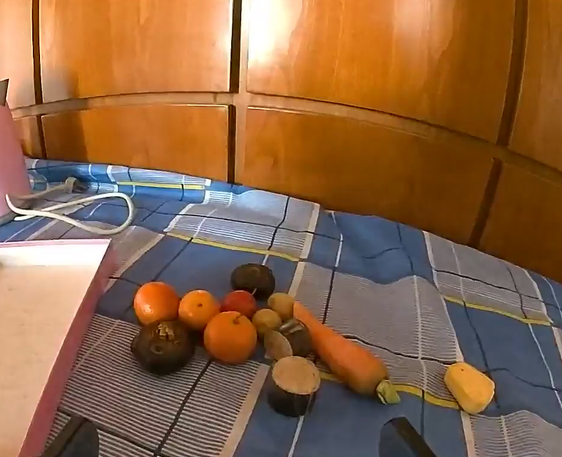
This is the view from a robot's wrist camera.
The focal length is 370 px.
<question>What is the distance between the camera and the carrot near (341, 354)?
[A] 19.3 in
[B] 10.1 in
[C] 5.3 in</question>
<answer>[B]</answer>
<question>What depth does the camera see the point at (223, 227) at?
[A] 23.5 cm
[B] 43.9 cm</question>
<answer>[B]</answer>
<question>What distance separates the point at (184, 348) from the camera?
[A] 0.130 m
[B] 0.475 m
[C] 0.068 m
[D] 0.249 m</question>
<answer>[D]</answer>
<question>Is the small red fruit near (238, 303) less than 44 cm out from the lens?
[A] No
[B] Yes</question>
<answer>[B]</answer>
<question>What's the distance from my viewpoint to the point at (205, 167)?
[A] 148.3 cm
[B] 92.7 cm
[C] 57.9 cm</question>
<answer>[C]</answer>
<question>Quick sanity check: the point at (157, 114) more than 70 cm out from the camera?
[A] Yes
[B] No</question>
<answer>[B]</answer>
